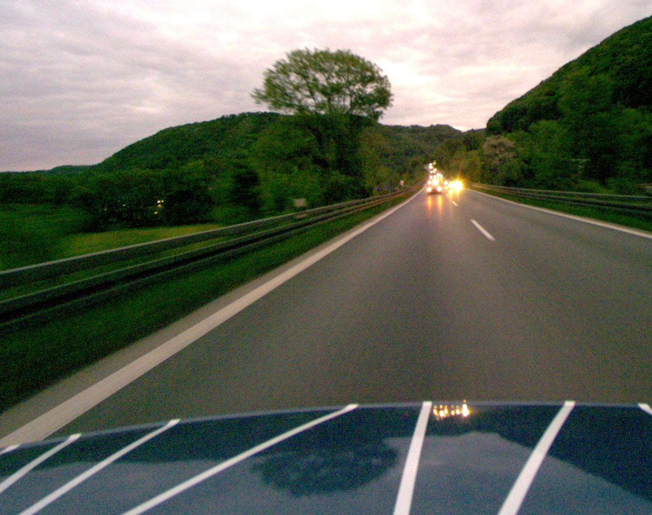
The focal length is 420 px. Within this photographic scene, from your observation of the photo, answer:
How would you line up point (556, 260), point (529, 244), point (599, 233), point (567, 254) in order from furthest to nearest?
1. point (599, 233)
2. point (529, 244)
3. point (567, 254)
4. point (556, 260)

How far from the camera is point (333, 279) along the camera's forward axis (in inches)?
314

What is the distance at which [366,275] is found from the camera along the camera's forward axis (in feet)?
26.4

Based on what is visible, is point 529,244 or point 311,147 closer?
point 529,244

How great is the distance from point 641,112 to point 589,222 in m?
52.0

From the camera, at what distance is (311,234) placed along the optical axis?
12.8 metres

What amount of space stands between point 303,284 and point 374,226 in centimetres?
963

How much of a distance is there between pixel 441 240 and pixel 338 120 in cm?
3321

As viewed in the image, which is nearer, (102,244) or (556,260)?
(556,260)

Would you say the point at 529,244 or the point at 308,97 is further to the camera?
the point at 308,97

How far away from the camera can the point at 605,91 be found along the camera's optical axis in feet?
103

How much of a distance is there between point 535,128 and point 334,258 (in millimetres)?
66424

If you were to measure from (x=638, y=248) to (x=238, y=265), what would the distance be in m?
8.90

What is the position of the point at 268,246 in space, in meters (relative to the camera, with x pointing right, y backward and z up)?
(-1.21, -10.22, 0.29)

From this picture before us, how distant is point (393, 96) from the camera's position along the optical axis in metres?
45.8

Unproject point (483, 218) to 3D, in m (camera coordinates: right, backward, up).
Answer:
(7.12, -18.18, 1.66)

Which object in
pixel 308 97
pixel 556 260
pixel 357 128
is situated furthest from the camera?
pixel 308 97

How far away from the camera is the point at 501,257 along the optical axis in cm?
880

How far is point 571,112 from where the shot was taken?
30621 mm

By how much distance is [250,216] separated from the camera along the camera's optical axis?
21.5m

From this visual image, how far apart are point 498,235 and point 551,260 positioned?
180 inches

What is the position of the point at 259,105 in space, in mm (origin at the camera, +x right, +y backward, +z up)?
(-6943, -46001, 16116)

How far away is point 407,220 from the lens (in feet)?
62.4
